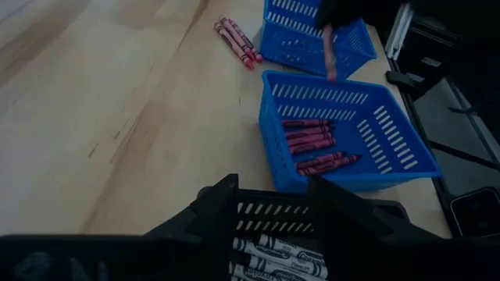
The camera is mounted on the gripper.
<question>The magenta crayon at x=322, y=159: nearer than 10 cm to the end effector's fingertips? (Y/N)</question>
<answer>N</answer>
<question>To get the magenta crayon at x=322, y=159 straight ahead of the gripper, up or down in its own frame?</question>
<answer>Down</answer>
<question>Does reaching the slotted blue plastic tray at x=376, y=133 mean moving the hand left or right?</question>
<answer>Right</answer>
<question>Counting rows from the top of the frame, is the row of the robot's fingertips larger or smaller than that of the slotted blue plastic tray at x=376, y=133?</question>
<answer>Larger</answer>
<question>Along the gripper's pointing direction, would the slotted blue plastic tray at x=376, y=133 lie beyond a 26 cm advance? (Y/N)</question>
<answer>N</answer>
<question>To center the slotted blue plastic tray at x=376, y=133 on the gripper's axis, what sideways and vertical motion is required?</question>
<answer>Right: 13.1 cm; down: 3.3 cm</answer>
